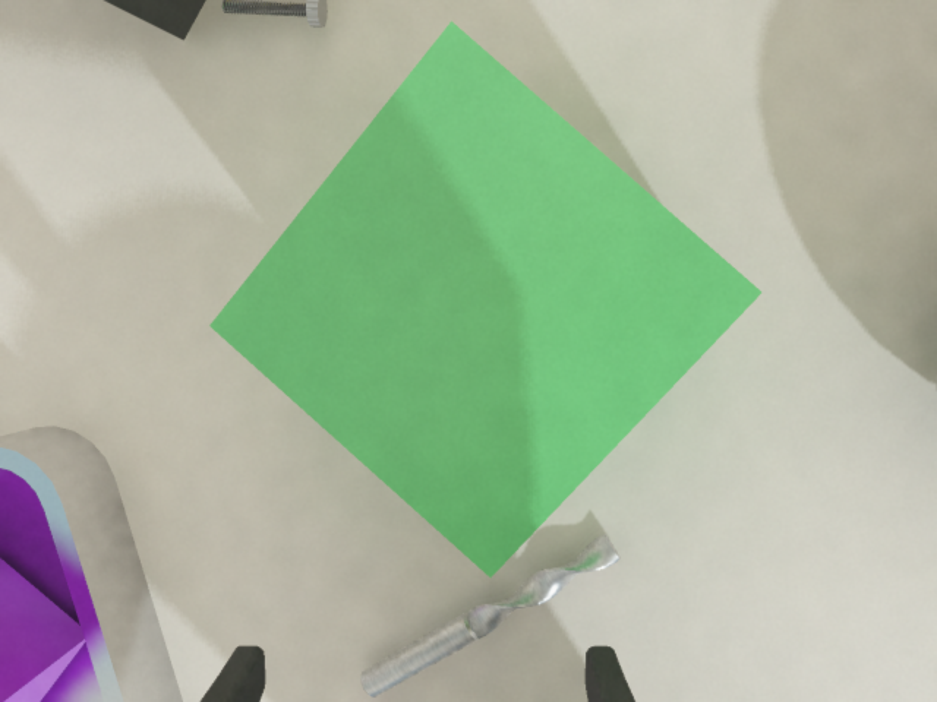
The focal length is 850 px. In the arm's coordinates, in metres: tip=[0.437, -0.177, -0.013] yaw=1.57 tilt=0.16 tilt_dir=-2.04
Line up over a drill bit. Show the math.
Drill bit: pixel (482, 620)
Spot straight below the gripper: (454, 594)
Error right in the image ≈ 0.007 m
Error up in the image ≈ -0.004 m
Image right, in the arm's axes = (cos(yaw), sin(yaw)) = (cos(1.57), sin(1.57)) = (0.001, 1.000)
Image up, in the arm's axes = (-sin(yaw), cos(yaw)) = (-1.000, 0.001)
Move = error right * image right + error up * image up = 0.007 * (0.001, 1.000) + (-0.004) * (-1.000, 0.001) = (0.004, 0.007) m
New position = tip + move = (0.437, -0.177) + (0.004, 0.007) = (0.441, -0.170) m
Distance to move = sqrt(0.004^2 + 0.007^2) = 0.008 m
Already lined up (within 0.02 m)? 0.008 < 0.02, so yes
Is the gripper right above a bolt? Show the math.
Bolt: pixel (281, 9)
Spot straight below the gripper: (454, 594)
Error right in the image ≈ -0.038 m
Error up in the image ≈ 0.137 m
Image right, in the arm's axes = (cos(yaw), sin(yaw)) = (cos(1.57), sin(1.57)) = (0.001, 1.000)
Image up, in the arm's axes = (-sin(yaw), cos(yaw)) = (-1.000, 0.001)
Move = error right * image right + error up * image up = -0.038 * (0.001, 1.000) + 0.137 * (-1.000, 0.001) = (-0.137, -0.038) m
New position = tip + move = (0.437, -0.177) + (-0.137, -0.038) = (0.300, -0.215) m
Distance to move = sqrt((-0.137)^2 + (-0.038)^2) = 0.142 m
Lined up (within 0.02 m)? 0.142 >= 0.02, so no
